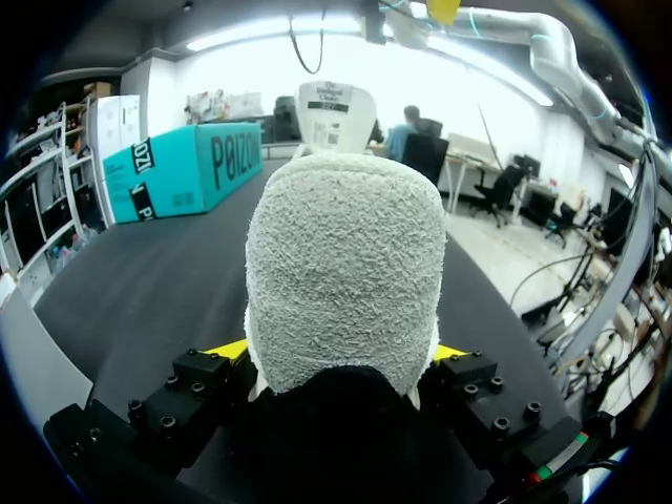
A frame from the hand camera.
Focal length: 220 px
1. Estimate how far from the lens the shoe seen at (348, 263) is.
6 cm from the camera.
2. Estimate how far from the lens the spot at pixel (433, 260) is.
6 cm from the camera.
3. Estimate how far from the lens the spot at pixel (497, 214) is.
275 cm from the camera.
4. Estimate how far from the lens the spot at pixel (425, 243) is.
6 cm from the camera.
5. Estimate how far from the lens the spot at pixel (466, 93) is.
232 cm from the camera.
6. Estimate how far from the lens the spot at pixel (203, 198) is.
32 cm from the camera.
